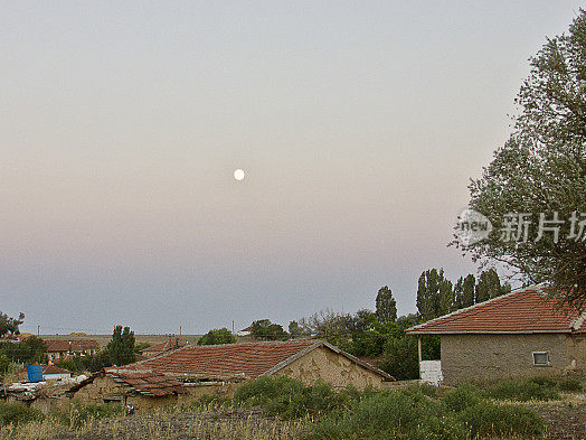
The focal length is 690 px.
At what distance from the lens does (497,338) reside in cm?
2711

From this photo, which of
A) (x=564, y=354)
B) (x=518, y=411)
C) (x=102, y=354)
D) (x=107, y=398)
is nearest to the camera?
(x=518, y=411)

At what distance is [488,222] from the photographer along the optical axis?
12.3 metres

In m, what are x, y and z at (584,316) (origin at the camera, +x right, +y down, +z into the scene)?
(11.07, 3.67, 26.87)

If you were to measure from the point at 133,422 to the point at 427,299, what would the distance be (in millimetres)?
55360

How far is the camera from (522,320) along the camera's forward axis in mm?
27294

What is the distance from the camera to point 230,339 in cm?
7495

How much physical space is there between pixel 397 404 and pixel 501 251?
4171 millimetres

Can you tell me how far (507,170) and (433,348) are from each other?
3293cm

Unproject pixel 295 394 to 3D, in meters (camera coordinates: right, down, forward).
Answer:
(0.05, 3.42, 13.54)

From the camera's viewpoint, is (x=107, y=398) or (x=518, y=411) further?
(x=107, y=398)

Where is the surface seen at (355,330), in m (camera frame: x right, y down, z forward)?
(6.30, 11.33, 70.92)

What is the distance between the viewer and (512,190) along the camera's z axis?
465 inches

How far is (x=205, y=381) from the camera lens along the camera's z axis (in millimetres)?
21145

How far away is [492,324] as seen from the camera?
27.8 metres

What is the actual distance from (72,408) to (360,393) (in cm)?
640

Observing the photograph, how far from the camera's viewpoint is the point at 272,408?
1333cm

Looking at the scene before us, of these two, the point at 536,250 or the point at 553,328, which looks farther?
the point at 553,328

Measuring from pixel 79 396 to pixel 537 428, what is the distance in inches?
559

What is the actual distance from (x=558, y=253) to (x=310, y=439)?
5.27m

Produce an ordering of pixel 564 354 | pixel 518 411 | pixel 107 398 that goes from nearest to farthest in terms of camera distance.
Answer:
pixel 518 411 → pixel 107 398 → pixel 564 354

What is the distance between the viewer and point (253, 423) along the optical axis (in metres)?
12.2
